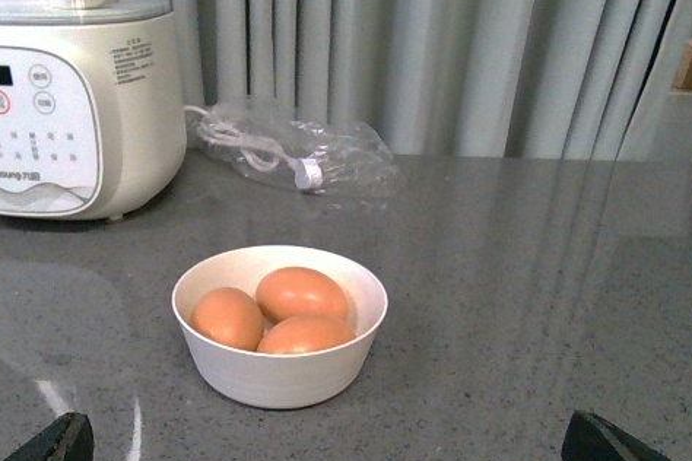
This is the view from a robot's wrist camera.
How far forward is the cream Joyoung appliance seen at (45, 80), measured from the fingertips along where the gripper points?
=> The cream Joyoung appliance seen at (45, 80) is 14.8 in ahead.
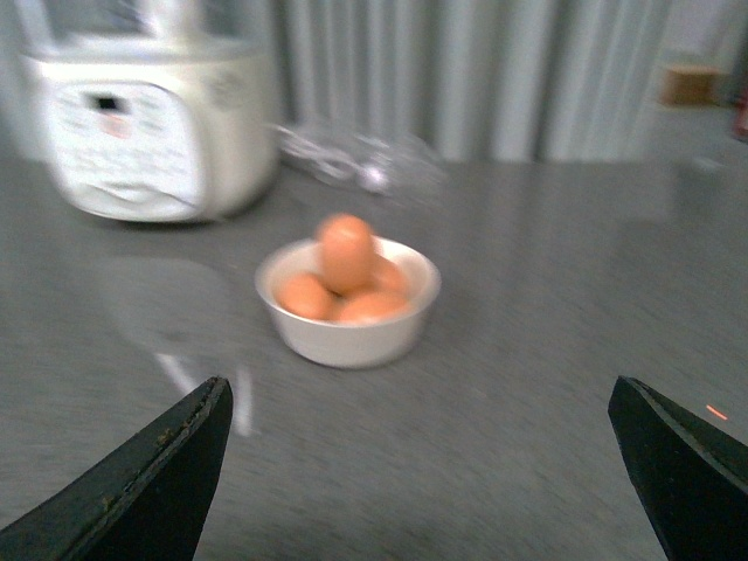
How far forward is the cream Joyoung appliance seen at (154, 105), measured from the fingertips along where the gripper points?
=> The cream Joyoung appliance seen at (154, 105) is 14.3 in ahead.
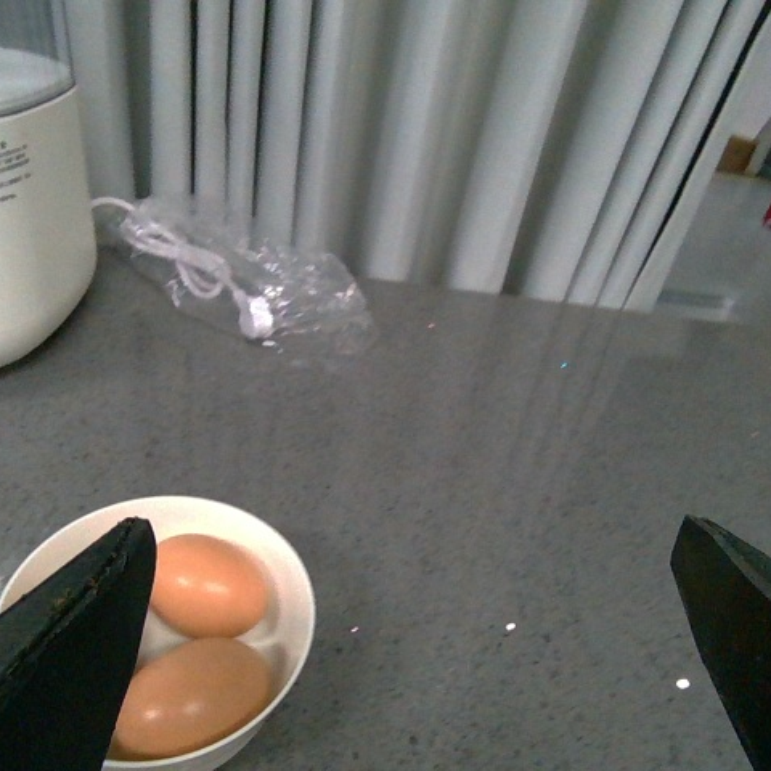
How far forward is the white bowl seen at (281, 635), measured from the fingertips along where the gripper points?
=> The white bowl seen at (281, 635) is 4.2 in ahead.
